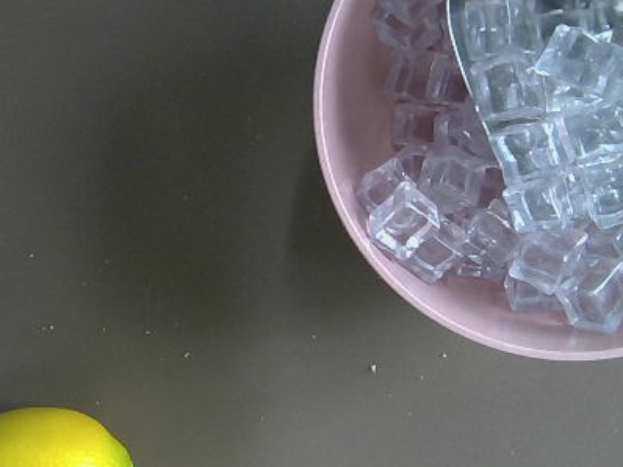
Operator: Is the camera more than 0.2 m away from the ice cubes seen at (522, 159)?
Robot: yes
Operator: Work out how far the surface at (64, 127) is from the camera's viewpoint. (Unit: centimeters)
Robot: about 37.6 cm
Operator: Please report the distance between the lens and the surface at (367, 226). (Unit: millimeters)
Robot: about 313 mm
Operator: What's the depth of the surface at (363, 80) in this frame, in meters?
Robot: about 0.340 m
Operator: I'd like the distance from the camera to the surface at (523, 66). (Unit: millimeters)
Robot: about 292 mm
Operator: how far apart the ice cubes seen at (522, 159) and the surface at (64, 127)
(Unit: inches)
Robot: about 9.1 in
